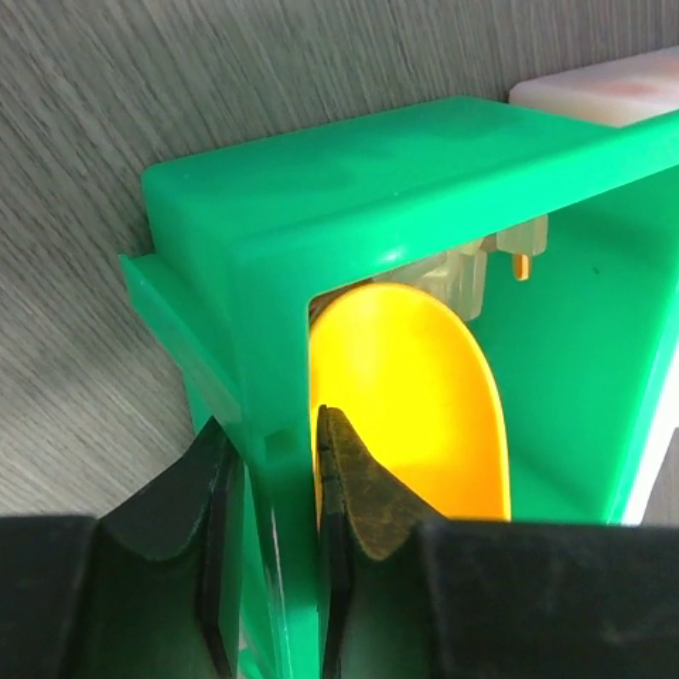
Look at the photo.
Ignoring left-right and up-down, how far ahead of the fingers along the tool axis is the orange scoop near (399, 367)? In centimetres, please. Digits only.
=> 2.6
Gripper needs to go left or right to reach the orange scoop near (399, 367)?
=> right
